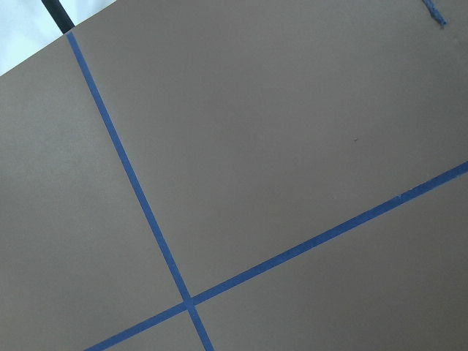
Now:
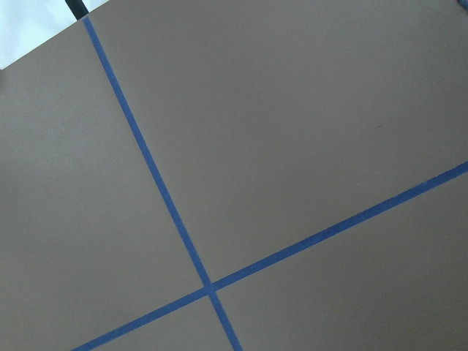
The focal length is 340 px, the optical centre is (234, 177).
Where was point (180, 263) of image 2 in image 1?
[160, 277]
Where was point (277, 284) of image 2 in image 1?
[256, 298]
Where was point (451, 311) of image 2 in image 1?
[429, 325]
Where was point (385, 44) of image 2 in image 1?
[360, 59]
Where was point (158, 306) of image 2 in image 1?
[139, 320]
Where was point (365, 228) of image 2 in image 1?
[342, 241]
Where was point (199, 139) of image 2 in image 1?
[180, 153]
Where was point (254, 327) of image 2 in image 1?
[233, 342]
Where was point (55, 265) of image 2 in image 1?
[38, 279]
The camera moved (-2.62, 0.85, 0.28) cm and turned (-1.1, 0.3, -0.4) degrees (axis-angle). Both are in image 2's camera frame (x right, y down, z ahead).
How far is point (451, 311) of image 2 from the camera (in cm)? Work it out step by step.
Match in image 1: (429, 325)
Lens distortion: small
Without the rotation = (429, 325) rotated by (1.1, -0.3, 0.4) degrees = (424, 318)
Shift in x = 424 - 451 = -27 px
Pixels from centre = 424 - 234 = 190 px
Depth = (focal length · move right - pixels from centre · move ahead) / shift = (340 · (-2.62) - 190 · 0.28) / (-27) = (-890.8 - 53.2) / (-27) = -944 / (-27) = 35.0 cm
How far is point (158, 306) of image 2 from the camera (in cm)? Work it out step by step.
Match in image 1: (139, 320)
Lens distortion: small
Without the rotation = (139, 320) rotated by (1.1, -0.3, 0.4) degrees = (137, 312)
Shift in x = 137 - 158 = -21 px
Pixels from centre = 137 - 234 = -97 px
Depth = (focal length · move right - pixels from centre · move ahead) / shift = (340 · (-2.62) - (-97) · 0.28) / (-21) = (-890.8 - (-27.16)) / (-21) = -863.64 / (-21) = 41.1 cm
